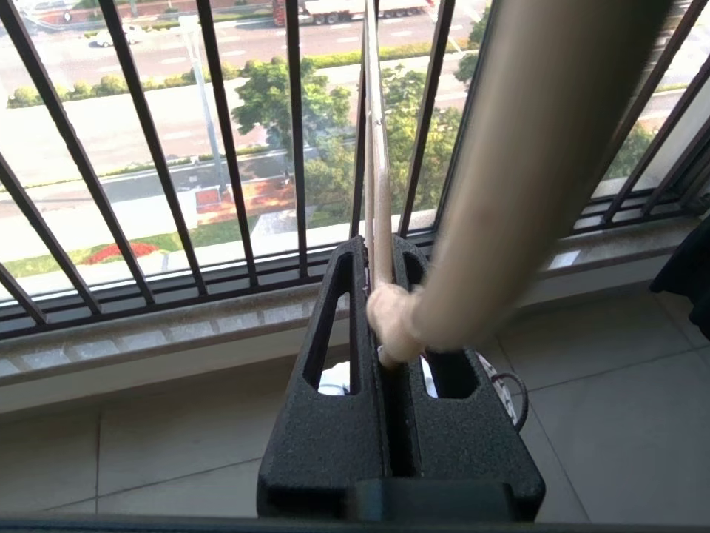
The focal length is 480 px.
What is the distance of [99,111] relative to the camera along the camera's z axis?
0.700 metres

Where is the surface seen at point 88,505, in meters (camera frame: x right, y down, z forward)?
(-0.573, 0.515, 0.998)

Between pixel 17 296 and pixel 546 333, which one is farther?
pixel 546 333

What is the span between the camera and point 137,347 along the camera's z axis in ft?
3.223

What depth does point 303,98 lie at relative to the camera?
782mm

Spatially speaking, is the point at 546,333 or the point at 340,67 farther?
the point at 546,333

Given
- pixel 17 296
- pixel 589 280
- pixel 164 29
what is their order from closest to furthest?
pixel 164 29
pixel 17 296
pixel 589 280

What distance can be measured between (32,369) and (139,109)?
59.6 cm

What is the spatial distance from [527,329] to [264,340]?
2.296 feet

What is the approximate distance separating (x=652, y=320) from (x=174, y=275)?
1.256 meters

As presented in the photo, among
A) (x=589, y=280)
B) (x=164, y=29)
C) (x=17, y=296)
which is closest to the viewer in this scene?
(x=164, y=29)

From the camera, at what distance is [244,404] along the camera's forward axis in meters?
1.180

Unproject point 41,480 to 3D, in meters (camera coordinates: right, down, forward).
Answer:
(-0.690, 0.473, 1.020)

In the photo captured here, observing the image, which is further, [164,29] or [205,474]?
[205,474]

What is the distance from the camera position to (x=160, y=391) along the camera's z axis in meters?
1.162

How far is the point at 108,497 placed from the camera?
3.351 feet

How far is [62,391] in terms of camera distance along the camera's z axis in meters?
1.013

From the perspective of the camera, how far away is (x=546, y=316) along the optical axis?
1.332 meters

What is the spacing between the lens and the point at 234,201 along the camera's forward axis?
2.945ft

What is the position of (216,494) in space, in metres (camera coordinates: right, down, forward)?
(-0.312, 0.516, 1.064)

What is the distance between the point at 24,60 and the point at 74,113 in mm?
97

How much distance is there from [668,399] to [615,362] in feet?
0.467

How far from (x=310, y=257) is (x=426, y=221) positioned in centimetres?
28.7
